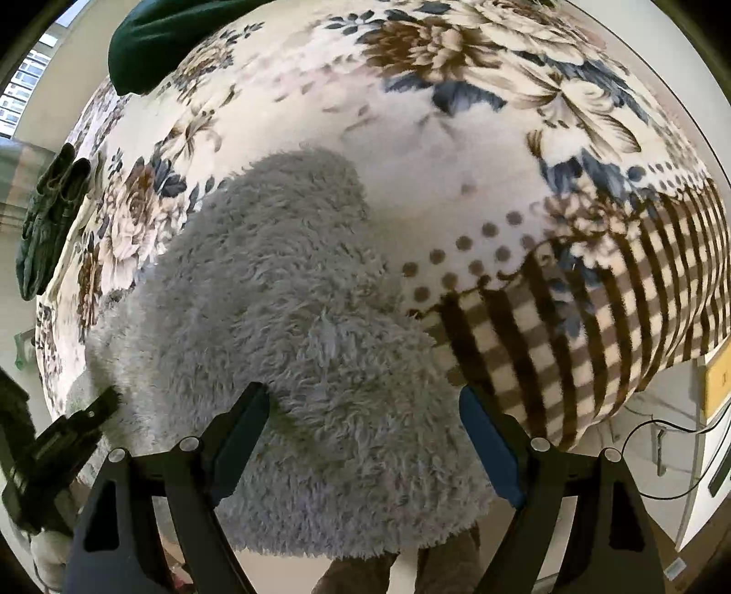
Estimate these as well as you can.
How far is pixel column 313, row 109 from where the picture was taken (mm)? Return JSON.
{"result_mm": 204}

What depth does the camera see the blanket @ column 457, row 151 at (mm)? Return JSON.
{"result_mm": 169}

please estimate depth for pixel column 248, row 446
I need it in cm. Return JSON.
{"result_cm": 8.3}

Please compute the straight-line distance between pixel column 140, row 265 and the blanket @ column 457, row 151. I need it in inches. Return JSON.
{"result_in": 14.0}

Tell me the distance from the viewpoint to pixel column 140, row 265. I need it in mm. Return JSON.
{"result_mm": 260}

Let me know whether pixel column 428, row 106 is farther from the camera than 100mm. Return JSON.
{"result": true}

